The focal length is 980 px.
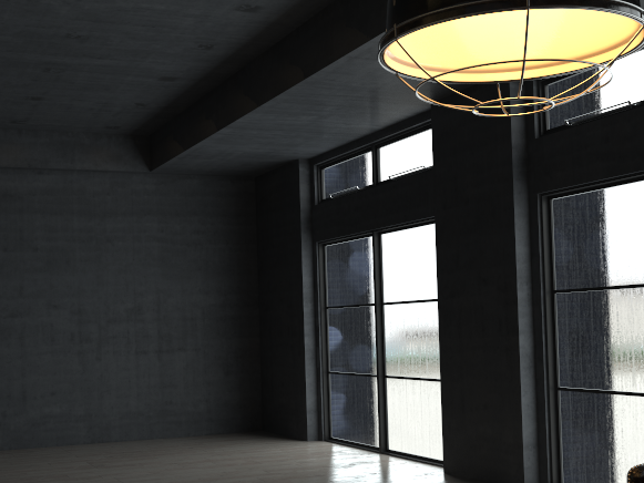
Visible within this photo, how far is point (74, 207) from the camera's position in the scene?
13.7 m

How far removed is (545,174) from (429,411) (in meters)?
3.23

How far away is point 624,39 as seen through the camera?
2392 mm

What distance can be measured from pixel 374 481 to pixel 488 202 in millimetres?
2928

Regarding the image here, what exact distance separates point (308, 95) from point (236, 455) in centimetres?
459

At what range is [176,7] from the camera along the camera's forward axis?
28.2 ft

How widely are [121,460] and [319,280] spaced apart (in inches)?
140

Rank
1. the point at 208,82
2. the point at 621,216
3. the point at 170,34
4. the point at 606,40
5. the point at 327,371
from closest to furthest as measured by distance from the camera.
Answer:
the point at 606,40 < the point at 621,216 < the point at 170,34 < the point at 208,82 < the point at 327,371

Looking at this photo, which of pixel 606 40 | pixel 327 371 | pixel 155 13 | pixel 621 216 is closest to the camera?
pixel 606 40

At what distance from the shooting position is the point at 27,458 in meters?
12.1

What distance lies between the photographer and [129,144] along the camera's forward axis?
45.6 feet

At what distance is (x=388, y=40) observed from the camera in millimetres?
2249

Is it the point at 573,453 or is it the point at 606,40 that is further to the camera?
the point at 573,453

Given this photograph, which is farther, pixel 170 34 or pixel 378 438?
pixel 378 438

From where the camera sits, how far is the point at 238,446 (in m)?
12.7

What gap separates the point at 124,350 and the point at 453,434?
225 inches

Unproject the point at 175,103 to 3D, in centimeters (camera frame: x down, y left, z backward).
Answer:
(-169, 180, -1216)

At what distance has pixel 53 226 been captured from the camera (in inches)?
532

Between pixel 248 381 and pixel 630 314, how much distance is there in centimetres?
757

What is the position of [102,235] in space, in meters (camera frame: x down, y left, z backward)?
(-0.08, 3.10, -13.80)

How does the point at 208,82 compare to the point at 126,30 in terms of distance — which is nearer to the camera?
the point at 126,30

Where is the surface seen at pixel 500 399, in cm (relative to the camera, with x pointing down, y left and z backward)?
(147, -166, -913)

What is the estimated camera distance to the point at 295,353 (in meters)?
13.4
